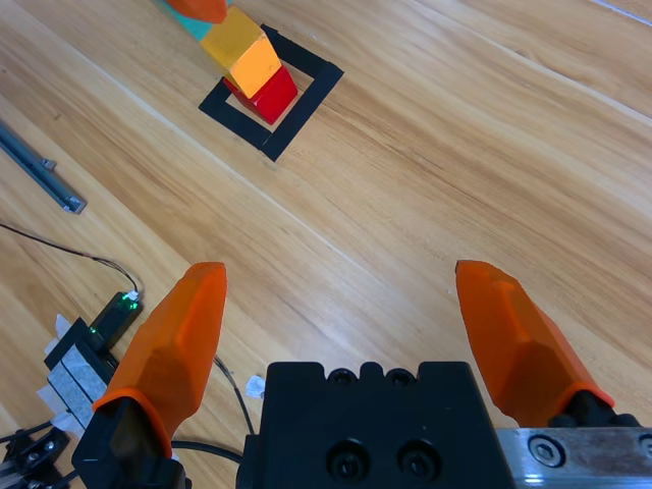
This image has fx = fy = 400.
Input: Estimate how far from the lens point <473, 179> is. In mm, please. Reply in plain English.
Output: Seen from the camera, point <473, 179> lies at a depth of 317 millimeters.
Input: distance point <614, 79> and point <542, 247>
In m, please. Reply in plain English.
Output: From point <614, 79> to point <542, 247> it is 0.142 meters.
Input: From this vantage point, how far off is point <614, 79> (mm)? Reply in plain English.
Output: Point <614, 79> appears at a camera distance of 304 millimeters.
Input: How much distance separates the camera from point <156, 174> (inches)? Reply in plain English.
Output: From the viewpoint of this photo, point <156, 174> is 15.1 inches away.
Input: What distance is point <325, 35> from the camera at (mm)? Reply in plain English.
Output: The distance from the camera to point <325, 35> is 367 millimeters.
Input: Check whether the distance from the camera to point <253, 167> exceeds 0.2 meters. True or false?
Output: True
